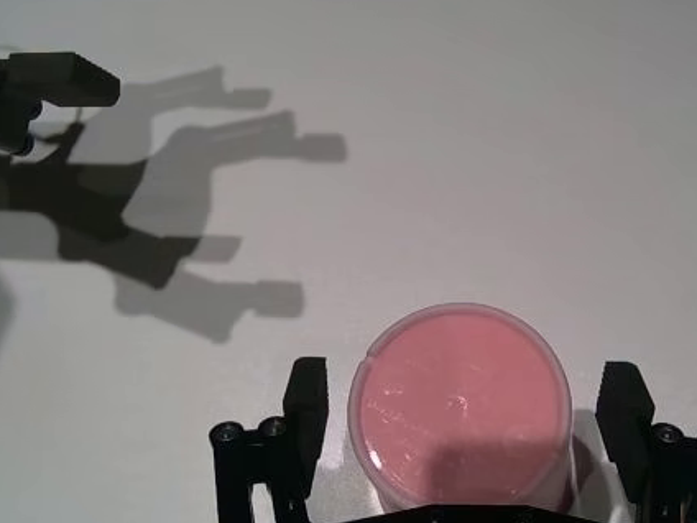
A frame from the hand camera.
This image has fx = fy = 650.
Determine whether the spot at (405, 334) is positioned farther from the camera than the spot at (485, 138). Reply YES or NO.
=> NO.
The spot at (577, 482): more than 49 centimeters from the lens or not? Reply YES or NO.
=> NO.
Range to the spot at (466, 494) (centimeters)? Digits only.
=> 14.2
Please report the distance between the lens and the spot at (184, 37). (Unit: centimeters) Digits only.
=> 34.8
